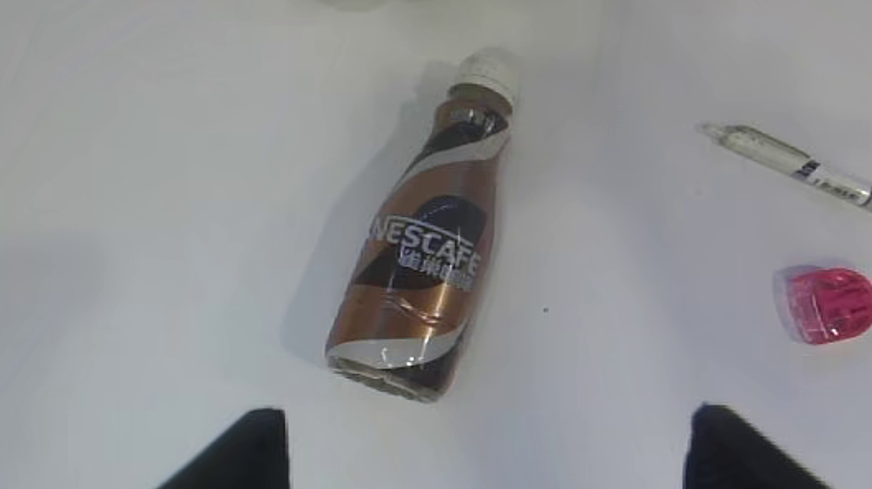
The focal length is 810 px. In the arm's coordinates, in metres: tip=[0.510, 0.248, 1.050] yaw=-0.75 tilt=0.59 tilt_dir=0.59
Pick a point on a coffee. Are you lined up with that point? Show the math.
Coffee: at (429, 246)
Where the gripper would land: (393, 433)
Error right in the picture: about 0.010 m
Error up in the picture: about 0.080 m
Picture right, in the arm's axes = (cos(yaw), sin(yaw)) = (cos(-0.75), sin(-0.75)) = (0.732, -0.682)
Picture up, in the arm's axes = (-sin(yaw), cos(yaw)) = (0.682, 0.732)
Move = error right * picture right + error up * picture up = 0.010 * (0.732, -0.682) + 0.080 * (0.682, 0.732) = (0.062, 0.052) m
New position = tip + move = (0.510, 0.248) + (0.062, 0.052) = (0.572, 0.300) m
Distance to move = sqrt(0.062^2 + 0.052^2) = 0.081 m
Lined up (within 0.02 m)? 0.081 >= 0.02, so no
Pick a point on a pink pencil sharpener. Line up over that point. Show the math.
Pink pencil sharpener: at (831, 303)
Where the gripper would land: (393, 433)
Error right in the picture: about 0.222 m
Error up in the picture: about 0.066 m
Picture right, in the arm's axes = (cos(yaw), sin(yaw)) = (cos(-0.75), sin(-0.75)) = (0.732, -0.682)
Picture up, in the arm's axes = (-sin(yaw), cos(yaw)) = (0.682, 0.732)
Move = error right * picture right + error up * picture up = 0.222 * (0.732, -0.682) + 0.066 * (0.682, 0.732) = (0.208, -0.103) m
New position = tip + move = (0.510, 0.248) + (0.208, -0.103) = (0.718, 0.145) m
Distance to move = sqrt(0.208^2 + (-0.103)^2) = 0.232 m
Already lined up (within 0.02 m)? 0.232 >= 0.02, so no
